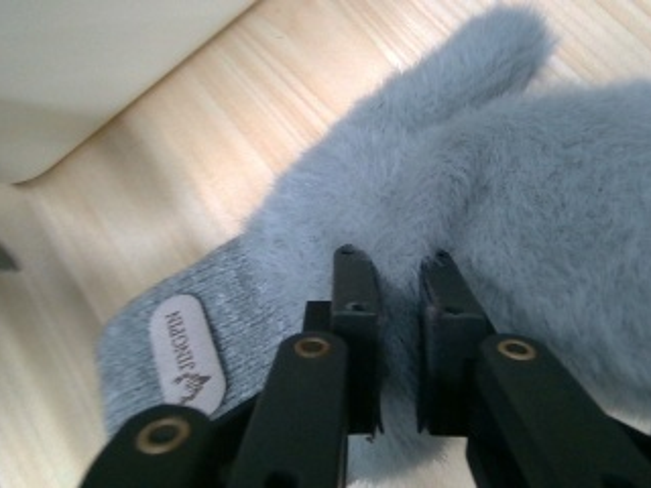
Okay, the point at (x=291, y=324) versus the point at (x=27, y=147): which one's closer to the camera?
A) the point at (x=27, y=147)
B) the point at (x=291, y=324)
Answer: B
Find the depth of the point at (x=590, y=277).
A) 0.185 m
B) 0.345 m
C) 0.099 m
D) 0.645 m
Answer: C
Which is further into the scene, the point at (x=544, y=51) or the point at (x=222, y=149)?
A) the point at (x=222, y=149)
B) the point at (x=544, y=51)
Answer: A
